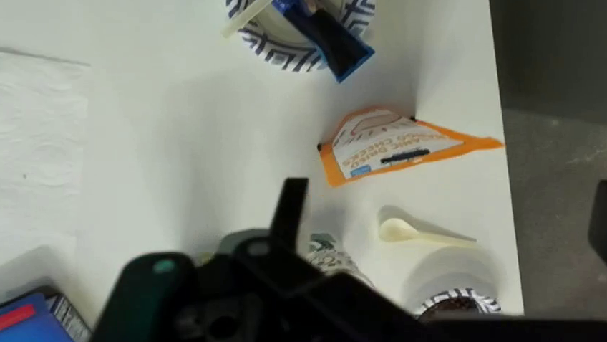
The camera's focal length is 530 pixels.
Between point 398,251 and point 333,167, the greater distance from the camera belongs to point 398,251.
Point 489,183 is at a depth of twenty-six inches.
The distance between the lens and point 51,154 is twenty-two inches.
